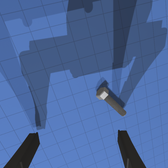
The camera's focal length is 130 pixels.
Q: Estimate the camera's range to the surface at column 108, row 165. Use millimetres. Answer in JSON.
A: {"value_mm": 135}
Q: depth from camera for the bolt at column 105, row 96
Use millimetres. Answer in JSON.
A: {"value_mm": 101}
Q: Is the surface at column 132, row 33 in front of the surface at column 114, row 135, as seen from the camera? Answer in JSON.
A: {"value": true}
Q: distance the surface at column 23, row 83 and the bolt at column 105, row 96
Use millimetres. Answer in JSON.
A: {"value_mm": 62}
